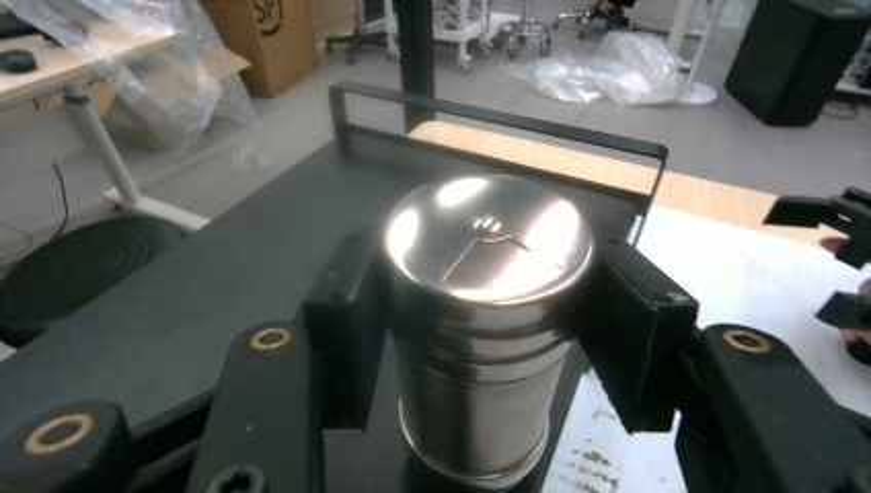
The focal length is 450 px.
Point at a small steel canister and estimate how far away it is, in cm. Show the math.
Position in the image: (487, 239)
Endpoints: (395, 308), (565, 350)
Size in pixels = √((565 − 395)² + (350 − 308)²) = 175 px
Physical size ≈ 3.0 cm
Distance = focal length × physical size / size in pixels = 450 × 3.0 / 175 = 7.7 cm
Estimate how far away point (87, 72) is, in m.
0.95
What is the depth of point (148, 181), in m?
1.71
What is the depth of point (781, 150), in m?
1.86
